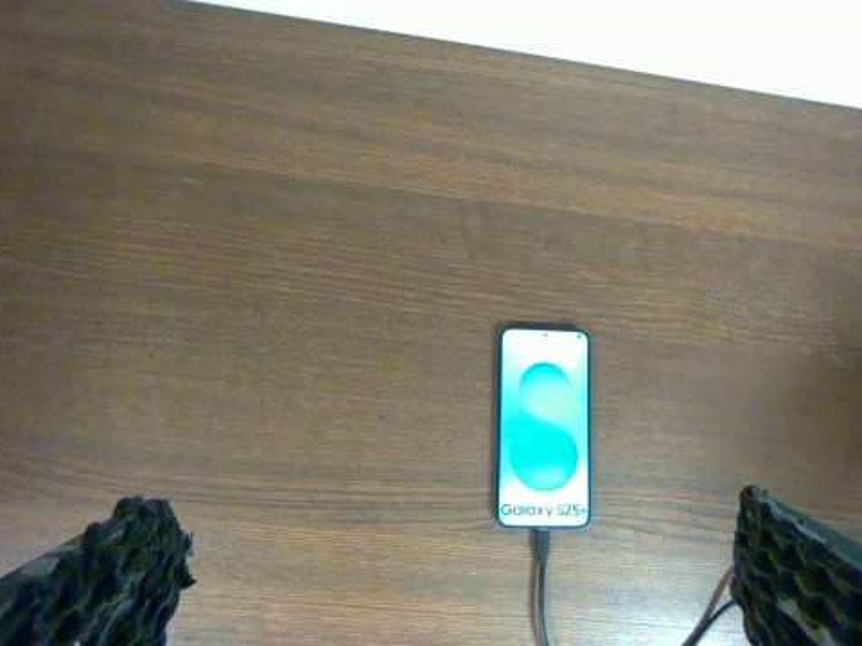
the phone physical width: 2.9 inches
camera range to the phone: 19.0 inches
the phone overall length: 6.3 inches
